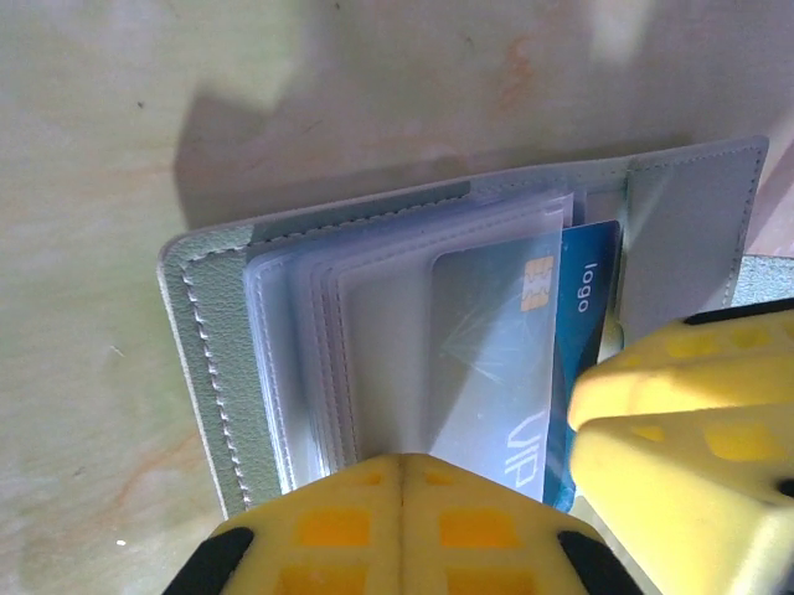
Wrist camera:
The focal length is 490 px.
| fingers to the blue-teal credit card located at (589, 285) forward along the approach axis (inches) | 1.2 |
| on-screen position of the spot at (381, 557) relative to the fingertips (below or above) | below |
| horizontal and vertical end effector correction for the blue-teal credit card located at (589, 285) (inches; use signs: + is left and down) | (-1.7, -0.8) |
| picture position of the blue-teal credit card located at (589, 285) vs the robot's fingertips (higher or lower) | higher |
